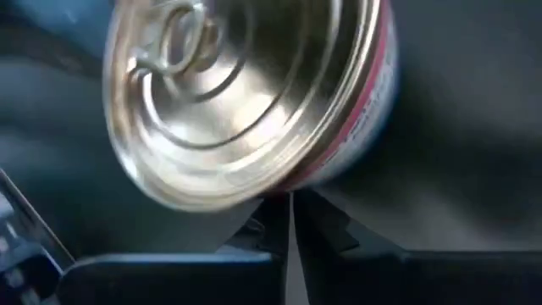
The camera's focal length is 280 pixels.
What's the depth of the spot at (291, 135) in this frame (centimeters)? It's roughly 8.1 centimeters from the lens.
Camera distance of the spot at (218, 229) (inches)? It's about 5.4 inches away.
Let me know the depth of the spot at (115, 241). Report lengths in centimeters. The spot at (115, 241) sits about 17.0 centimeters away.
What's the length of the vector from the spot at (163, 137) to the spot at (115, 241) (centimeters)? I'd say 10.9 centimeters.
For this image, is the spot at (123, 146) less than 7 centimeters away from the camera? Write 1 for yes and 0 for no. 0
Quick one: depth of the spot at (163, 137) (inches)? Roughly 3.9 inches.
